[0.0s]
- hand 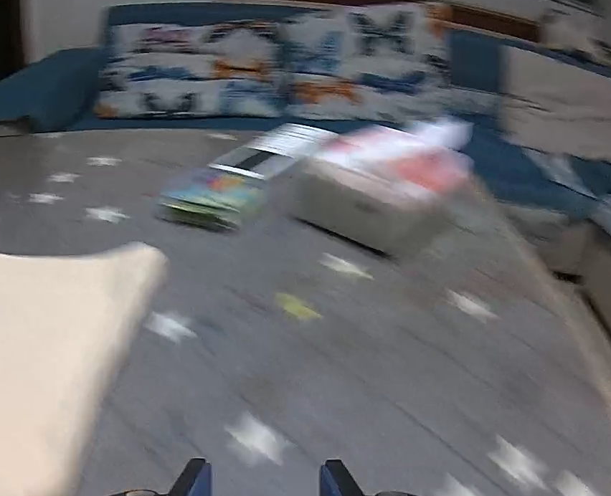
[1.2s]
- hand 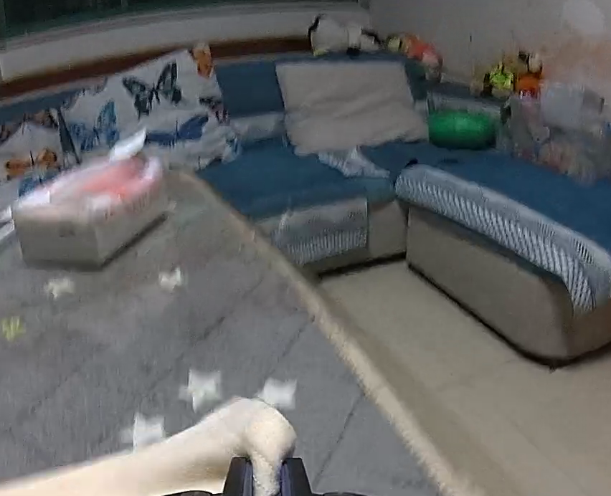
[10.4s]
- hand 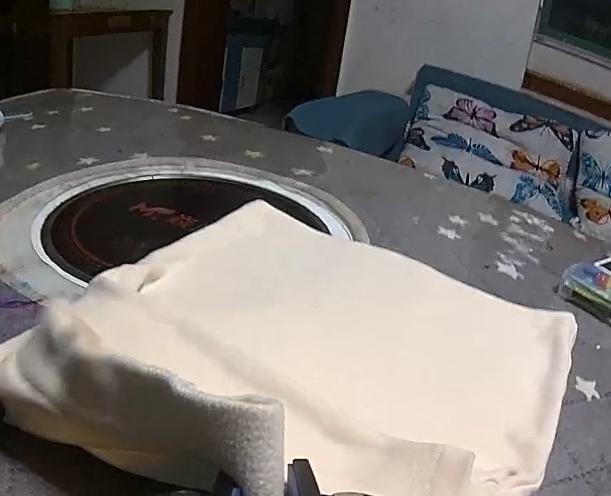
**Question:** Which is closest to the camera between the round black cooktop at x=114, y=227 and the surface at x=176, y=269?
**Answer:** the surface at x=176, y=269

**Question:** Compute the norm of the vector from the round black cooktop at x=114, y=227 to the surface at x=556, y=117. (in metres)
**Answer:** 1.919 m

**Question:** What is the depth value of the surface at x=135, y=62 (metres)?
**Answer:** 2.705 m

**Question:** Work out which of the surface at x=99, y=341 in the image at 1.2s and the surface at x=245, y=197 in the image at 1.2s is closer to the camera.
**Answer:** the surface at x=99, y=341 in the image at 1.2s

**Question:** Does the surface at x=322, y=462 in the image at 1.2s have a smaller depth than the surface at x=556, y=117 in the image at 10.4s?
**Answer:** yes

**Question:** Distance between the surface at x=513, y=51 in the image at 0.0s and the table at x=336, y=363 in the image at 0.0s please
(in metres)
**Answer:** 2.076 m

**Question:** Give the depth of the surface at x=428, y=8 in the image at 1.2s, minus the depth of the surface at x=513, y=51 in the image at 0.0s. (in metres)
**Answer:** 0.579 m

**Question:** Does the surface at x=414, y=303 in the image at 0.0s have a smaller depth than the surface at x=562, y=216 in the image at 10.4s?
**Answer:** yes

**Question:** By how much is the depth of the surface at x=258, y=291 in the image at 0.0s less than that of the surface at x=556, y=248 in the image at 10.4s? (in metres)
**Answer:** 0.206 m

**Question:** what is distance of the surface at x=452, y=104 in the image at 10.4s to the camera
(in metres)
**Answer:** 1.972 m

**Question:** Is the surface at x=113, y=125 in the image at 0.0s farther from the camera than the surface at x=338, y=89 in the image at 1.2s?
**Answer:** no

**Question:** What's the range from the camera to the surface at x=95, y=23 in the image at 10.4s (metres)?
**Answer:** 2.151 m

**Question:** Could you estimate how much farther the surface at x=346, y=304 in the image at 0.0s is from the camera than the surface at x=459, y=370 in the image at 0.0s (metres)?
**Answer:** 0.045 m

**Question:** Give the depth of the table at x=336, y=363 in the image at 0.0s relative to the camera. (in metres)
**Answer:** 0.282 m

